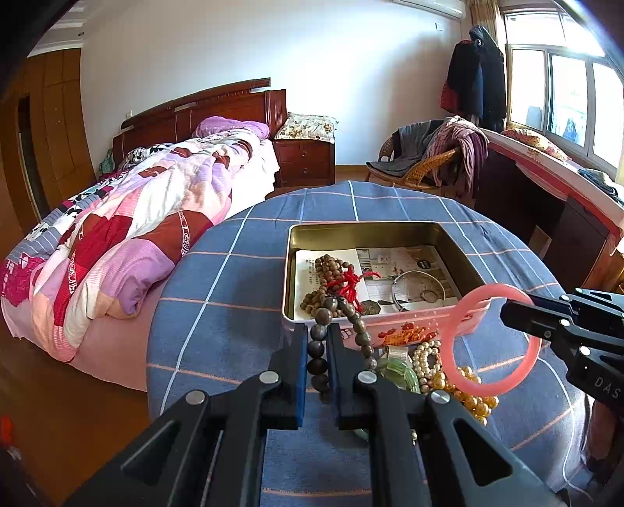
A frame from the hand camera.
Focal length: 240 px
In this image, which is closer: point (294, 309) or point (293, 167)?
point (294, 309)
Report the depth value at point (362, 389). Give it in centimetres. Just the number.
7.3
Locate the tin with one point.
(389, 335)
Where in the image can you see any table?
(218, 312)
